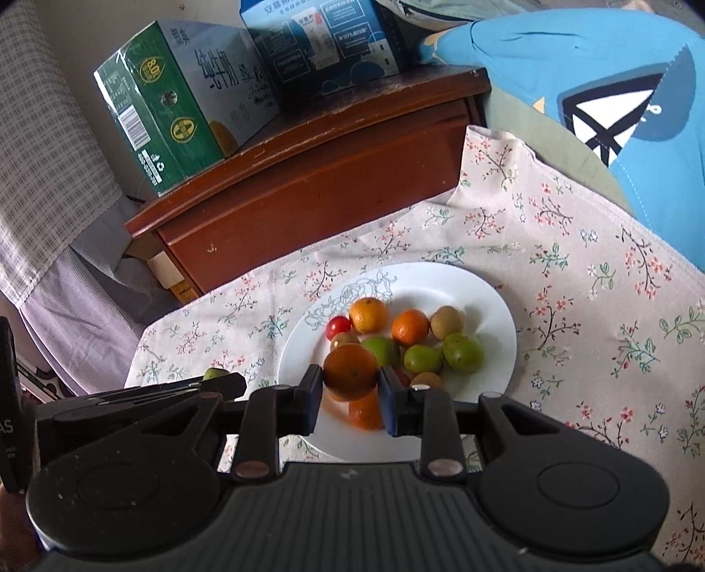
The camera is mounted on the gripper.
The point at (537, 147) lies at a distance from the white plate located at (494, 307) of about 16 centimeters.
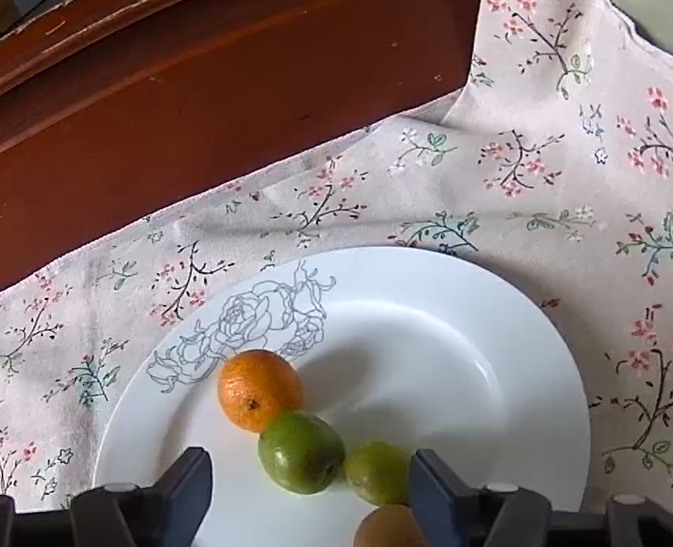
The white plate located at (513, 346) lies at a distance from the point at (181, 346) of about 15 centimeters.
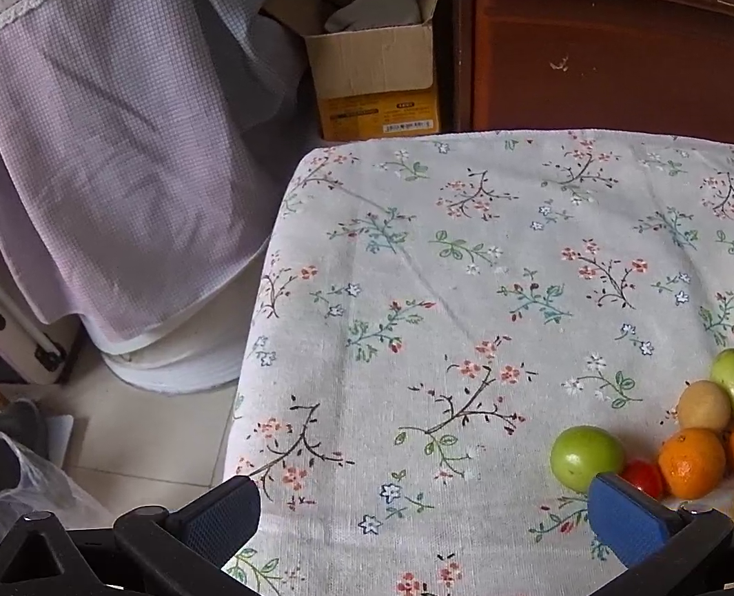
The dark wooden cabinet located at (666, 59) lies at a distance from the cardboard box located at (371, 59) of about 27 centimeters.
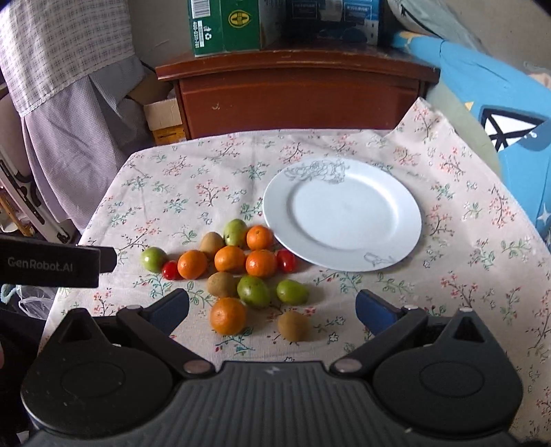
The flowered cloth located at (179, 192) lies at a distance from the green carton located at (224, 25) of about 27 centimeters.
